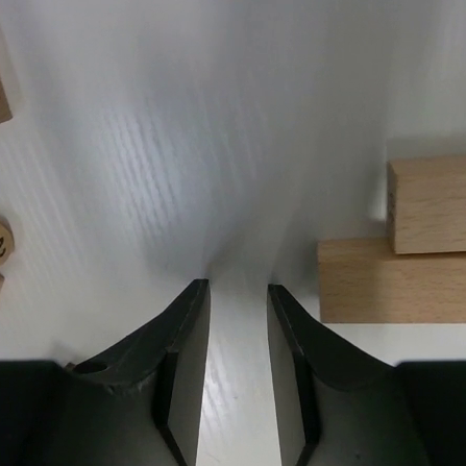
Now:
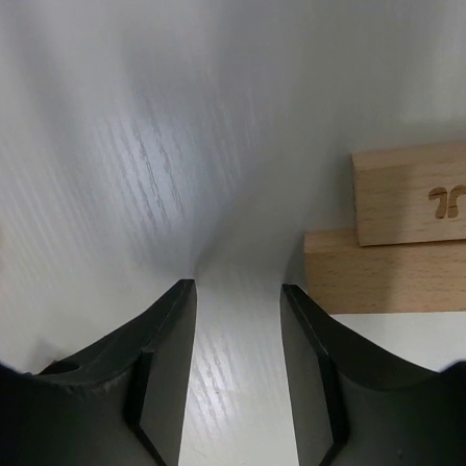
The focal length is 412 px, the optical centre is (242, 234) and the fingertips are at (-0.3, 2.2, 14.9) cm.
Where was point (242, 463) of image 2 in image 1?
out of view
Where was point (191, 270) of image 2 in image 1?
[203, 271]
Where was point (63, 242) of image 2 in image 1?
[83, 242]
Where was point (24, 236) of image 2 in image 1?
[45, 235]
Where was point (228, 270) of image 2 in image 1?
[239, 274]
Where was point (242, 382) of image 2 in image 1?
[245, 385]
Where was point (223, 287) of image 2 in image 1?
[234, 290]
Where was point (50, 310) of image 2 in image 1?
[67, 311]
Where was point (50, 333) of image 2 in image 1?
[65, 334]
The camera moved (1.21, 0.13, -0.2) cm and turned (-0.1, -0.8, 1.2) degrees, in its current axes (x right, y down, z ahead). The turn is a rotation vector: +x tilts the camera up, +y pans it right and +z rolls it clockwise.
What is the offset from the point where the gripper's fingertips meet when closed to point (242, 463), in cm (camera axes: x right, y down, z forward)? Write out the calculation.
Match in image 1: out of view, so can't triangulate
Depth ≈ 20.1 cm
Right of the camera = (x - centre x) * depth / focal length = (242 - 242) * 20.1 / 412 = 0.0 cm
Down from the camera = (y - centre y) * depth / focal length = (463 - 234) * 20.1 / 412 = 11.2 cm
From the fingertips = (right, down, depth) - fingertips = (0.0, 11.2, 20.1) - (-0.3, 2.2, 14.9) = (0.3, 9.0, 5.2) cm
Would closing now pinch that exact spot? no
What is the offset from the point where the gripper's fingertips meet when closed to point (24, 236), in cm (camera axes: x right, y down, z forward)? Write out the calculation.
Match in image 1: (45, 235)
Lens distortion: small
Without the rotation = (45, 235) rotated by (0.1, 0.8, -1.2) degrees = (52, 238)
Parallax in x = 52 - 24 = 28 px
Pixels from centre = 52 - 242 = -190 px
Depth = (focal length * move right - pixels from centre * move ahead) / parallax = (412 * 1.21 - (-190) * (-0.2)) / 28 = (498.52 - 38) / 28 = 460.52 / 28 = 16.4 cm
Right of the camera = (x - centre x) * depth / focal length = (24 - 242) * 16.4 / 412 = -8.7 cm
Down from the camera = (y - centre y) * depth / focal length = (236 - 234) * 16.4 / 412 = 0.1 cm
From the fingertips = (right, down, depth) - fingertips = (-8.7, 0.1, 16.4) - (-0.3, 2.2, 14.9) = (-8.4, -2.1, 1.5) cm
Would closing now pinch that exact spot? no
